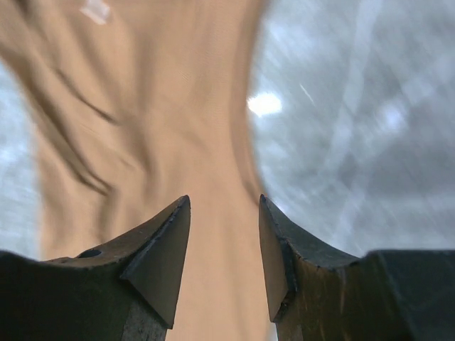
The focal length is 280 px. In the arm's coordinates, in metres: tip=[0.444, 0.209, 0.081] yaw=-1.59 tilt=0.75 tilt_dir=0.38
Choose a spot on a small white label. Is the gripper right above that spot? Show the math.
Small white label: pixel (94, 11)
Where the gripper would land: (256, 178)
Gap right in the picture ≈ -0.138 m
Gap up in the picture ≈ 0.130 m
Picture right, in the arm's axes = (cos(yaw), sin(yaw)) = (cos(-1.59), sin(-1.59)) = (-0.019, -1.000)
Picture up, in the arm's axes = (-sin(yaw), cos(yaw)) = (1.000, -0.019)
Move = gap right × picture right + gap up × picture up = -0.138 × (-0.019, -1.000) + 0.130 × (1.000, -0.019) = (0.133, 0.136) m
Goal = tip + move = (0.444, 0.209) + (0.133, 0.136) = (0.577, 0.345) m
Distance to move = √(0.133² + 0.136²) = 0.190 m
Lined up (within 0.02 m)? 0.190 ≥ 0.02, so no
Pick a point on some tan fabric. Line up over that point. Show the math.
Tan fabric: pixel (136, 96)
Where the gripper would land: (256, 178)
Gap right in the picture ≈ -0.102 m
Gap up in the picture ≈ 0.061 m
Picture right, in the arm's axes = (cos(yaw), sin(yaw)) = (cos(-1.59), sin(-1.59)) = (-0.019, -1.000)
Picture up, in the arm's axes = (-sin(yaw), cos(yaw)) = (1.000, -0.019)
Move = gap right × picture right + gap up × picture up = -0.102 × (-0.019, -1.000) + 0.061 × (1.000, -0.019) = (0.063, 0.101) m
Goal = tip + move = (0.444, 0.209) + (0.063, 0.101) = (0.507, 0.310) m
Distance to move = √(0.063² + 0.101²) = 0.119 m
Lined up to begin with (within 0.02 m)? 0.119 ≥ 0.02, so no
